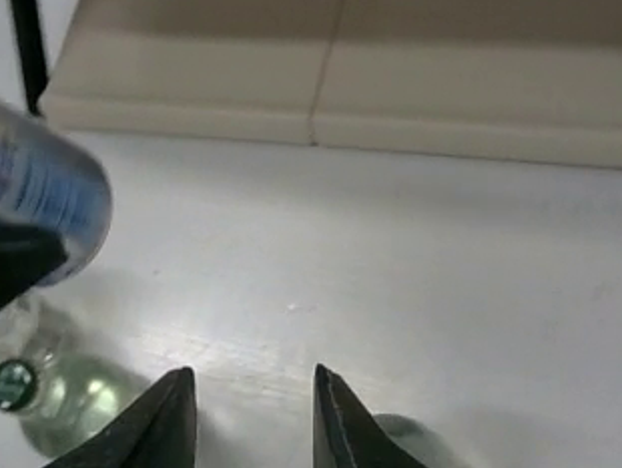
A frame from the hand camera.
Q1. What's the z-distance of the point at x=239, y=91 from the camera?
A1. It's 0.583m away.

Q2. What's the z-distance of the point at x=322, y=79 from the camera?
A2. It's 0.567m away.

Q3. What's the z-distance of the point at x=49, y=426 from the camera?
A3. It's 0.388m away.

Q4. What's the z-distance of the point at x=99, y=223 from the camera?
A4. It's 0.263m away.

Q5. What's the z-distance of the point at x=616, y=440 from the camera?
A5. It's 0.452m away.

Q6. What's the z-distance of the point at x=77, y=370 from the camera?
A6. It's 0.406m away.

